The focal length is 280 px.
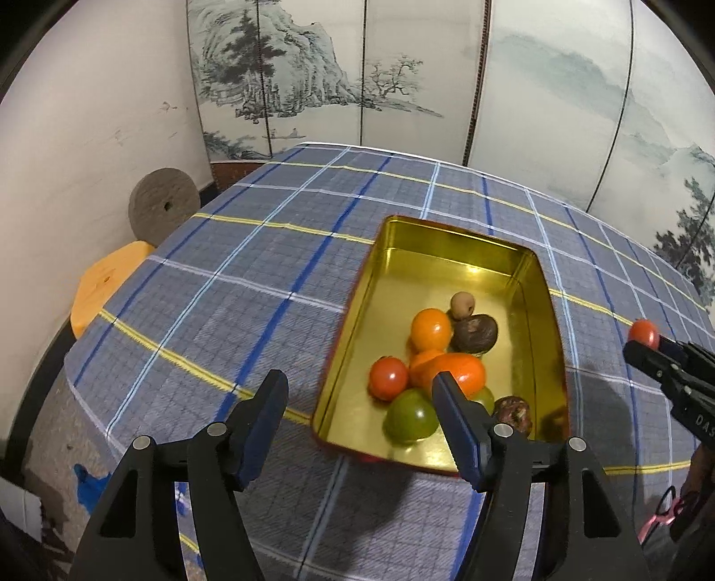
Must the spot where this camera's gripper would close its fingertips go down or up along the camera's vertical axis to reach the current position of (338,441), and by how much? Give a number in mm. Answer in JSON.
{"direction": "down", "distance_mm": 64}

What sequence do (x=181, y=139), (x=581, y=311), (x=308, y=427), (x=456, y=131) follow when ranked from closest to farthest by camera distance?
1. (x=308, y=427)
2. (x=581, y=311)
3. (x=456, y=131)
4. (x=181, y=139)

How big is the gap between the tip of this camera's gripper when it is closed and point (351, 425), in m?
0.079

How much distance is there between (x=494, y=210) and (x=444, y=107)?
1.908ft

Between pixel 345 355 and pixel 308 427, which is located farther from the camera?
pixel 345 355

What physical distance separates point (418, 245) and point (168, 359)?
0.943 feet

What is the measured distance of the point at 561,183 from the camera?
673 millimetres

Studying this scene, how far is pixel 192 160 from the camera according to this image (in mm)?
1263

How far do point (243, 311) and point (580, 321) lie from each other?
383mm

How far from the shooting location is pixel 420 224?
0.278 metres

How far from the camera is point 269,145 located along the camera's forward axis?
1.178m

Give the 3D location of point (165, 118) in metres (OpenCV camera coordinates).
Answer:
(-1.057, -1.006, 0.960)

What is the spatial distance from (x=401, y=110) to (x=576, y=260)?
0.827 meters

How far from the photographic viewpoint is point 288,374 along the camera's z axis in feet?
0.699

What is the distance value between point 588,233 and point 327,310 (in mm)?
527

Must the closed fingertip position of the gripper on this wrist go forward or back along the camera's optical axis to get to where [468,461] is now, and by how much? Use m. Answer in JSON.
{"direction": "back", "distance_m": 0.063}

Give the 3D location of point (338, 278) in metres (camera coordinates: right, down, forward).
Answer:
(-0.021, -0.025, 0.284)

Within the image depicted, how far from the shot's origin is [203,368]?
211mm

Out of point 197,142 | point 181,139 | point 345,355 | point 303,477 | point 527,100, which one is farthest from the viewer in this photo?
point 197,142

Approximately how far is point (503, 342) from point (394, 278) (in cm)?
12.9

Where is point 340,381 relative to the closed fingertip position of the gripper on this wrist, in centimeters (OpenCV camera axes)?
(-1.4, 2.7, 7.8)

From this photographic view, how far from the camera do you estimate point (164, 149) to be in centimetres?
105.6

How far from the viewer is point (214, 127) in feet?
3.795

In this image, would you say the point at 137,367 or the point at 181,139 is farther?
the point at 181,139

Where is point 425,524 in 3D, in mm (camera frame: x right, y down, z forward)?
(45, 150, 137)

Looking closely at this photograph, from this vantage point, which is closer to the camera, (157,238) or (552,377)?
(552,377)

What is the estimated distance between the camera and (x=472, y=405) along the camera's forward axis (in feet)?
0.282
